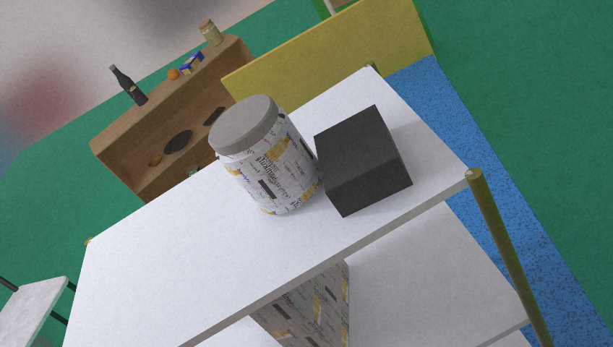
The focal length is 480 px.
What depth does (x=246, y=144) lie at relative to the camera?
0.468 meters

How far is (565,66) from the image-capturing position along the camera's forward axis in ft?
7.575

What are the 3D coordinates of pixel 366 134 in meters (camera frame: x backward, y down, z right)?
(-0.486, -0.039, 0.060)

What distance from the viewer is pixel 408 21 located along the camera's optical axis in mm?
1580

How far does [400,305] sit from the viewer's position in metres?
0.674

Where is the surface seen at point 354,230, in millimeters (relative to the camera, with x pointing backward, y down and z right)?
(-457, 55, 46)

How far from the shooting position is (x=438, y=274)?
0.678m

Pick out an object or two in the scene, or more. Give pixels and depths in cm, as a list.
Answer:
- box [360, 162]: 45.9 cm
- jar [265, 155]: 47.5 cm

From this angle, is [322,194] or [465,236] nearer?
[322,194]

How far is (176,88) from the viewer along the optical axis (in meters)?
2.326

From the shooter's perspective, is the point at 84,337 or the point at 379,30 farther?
the point at 379,30

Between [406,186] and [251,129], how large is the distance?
158mm

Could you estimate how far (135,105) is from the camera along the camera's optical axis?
97.10 inches

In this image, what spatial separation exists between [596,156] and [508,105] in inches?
21.44

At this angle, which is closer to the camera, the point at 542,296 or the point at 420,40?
the point at 542,296

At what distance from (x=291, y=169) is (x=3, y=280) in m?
2.563

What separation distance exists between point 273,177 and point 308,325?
0.718 ft

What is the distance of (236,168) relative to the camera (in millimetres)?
487
